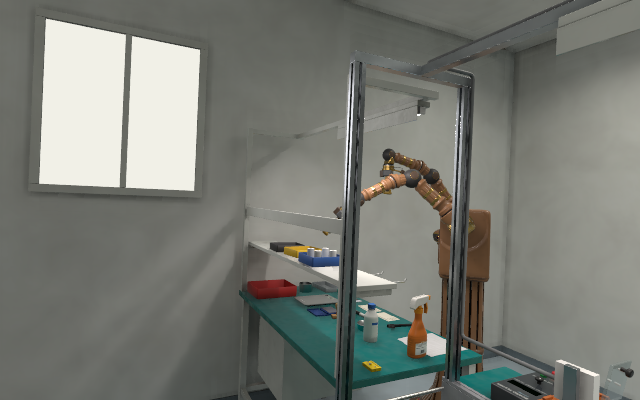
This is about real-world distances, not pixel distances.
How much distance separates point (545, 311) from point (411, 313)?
1107mm

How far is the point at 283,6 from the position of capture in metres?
2.458

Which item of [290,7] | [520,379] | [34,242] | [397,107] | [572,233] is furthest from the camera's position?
[572,233]

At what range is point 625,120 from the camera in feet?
8.625

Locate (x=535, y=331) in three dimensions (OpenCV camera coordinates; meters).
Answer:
(1.769, 1.079, 3.150)

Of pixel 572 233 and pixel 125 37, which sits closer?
pixel 125 37

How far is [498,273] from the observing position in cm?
339.2

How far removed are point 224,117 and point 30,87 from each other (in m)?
0.951

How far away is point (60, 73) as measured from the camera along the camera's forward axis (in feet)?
6.356

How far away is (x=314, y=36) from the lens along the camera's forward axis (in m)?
2.559

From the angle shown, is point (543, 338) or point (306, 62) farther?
point (543, 338)

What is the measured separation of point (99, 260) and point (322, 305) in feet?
3.973

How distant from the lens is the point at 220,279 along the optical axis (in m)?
2.321

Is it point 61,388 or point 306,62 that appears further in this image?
point 306,62

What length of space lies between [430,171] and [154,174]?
155.9 cm

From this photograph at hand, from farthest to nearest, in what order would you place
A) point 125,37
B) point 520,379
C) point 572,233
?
point 572,233 > point 125,37 > point 520,379

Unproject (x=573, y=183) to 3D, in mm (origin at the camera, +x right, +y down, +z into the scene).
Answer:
(1931, -126, 2923)

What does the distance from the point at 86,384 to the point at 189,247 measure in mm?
867

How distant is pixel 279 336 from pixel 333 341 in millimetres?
553

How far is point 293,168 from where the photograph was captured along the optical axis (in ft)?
8.246

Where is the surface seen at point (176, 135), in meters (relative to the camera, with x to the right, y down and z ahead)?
(-0.817, -0.367, 2.185)

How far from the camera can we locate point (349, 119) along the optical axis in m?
1.049

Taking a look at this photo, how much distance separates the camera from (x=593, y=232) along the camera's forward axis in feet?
9.133
